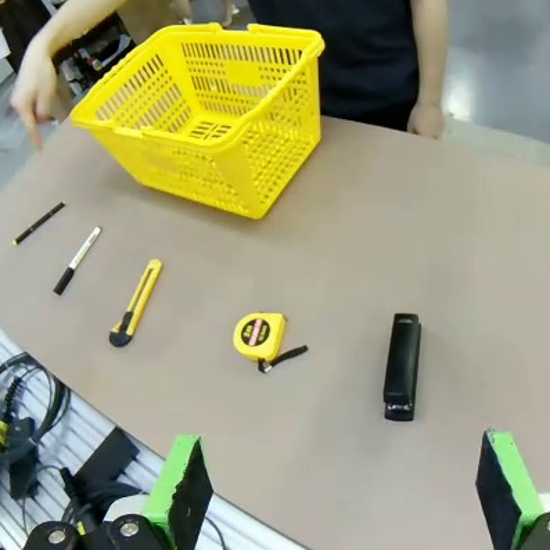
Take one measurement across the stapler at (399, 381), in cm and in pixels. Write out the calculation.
True span ~ 12.1 cm
Edges: (397, 420), (405, 313)
Apparent span = sqrt((405 - 397)**2 + (420 - 313)**2) = 107 px
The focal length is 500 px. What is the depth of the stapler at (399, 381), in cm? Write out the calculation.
Depth = focal length * true span / apparent span = 500 * 12.1 / 107 = 56.5 cm
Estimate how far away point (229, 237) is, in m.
0.729
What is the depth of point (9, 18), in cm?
162.6
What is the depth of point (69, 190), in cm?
88.5
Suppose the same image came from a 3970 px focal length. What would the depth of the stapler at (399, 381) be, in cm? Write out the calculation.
Depth = focal length * true span / apparent span = 3970 * 12.1 / 107 = 448.9 cm
